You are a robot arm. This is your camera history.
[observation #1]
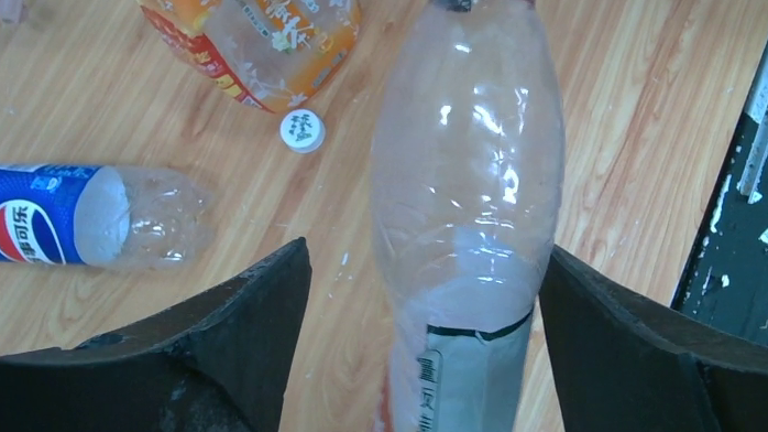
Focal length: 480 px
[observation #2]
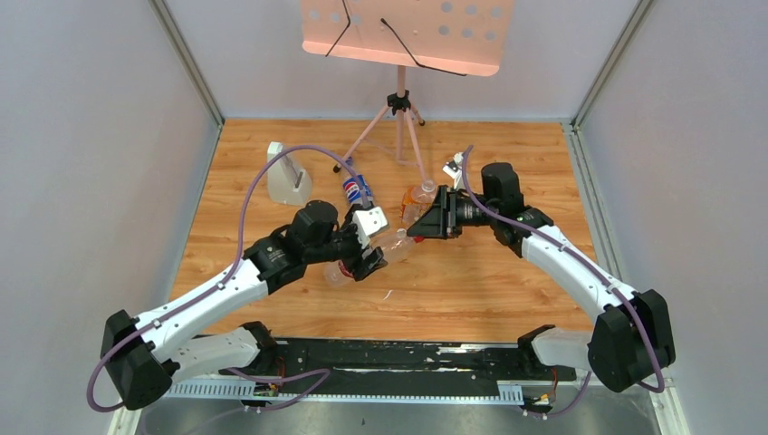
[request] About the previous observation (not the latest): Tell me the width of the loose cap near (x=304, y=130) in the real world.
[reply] around 32 mm
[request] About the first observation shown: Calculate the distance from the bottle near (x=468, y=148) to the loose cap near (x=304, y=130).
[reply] around 248 mm
